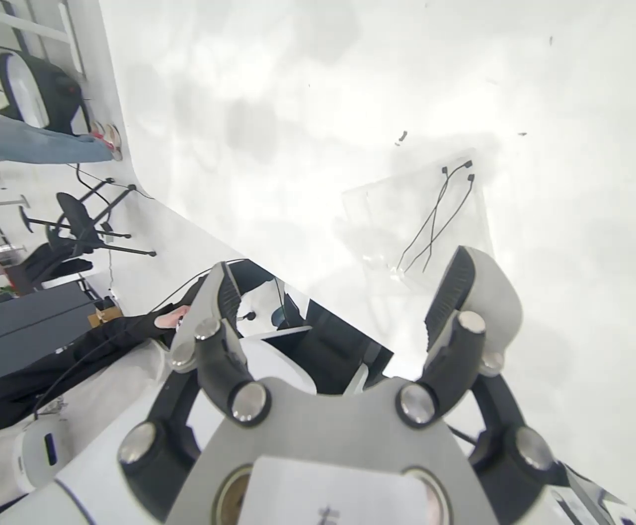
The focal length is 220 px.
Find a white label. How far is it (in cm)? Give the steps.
Position in the image: (285, 491)
Endpoints: (247, 490), (426, 490)
Span in the image = 426 - 247 = 179 px
Real span ≈ 3.8 cm
Distance from the camera = focal length × real span / span in the image = 220 × 3.8 / 179 = 4.7 cm
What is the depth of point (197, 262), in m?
1.878
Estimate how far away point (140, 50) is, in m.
0.299
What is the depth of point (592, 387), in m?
0.168
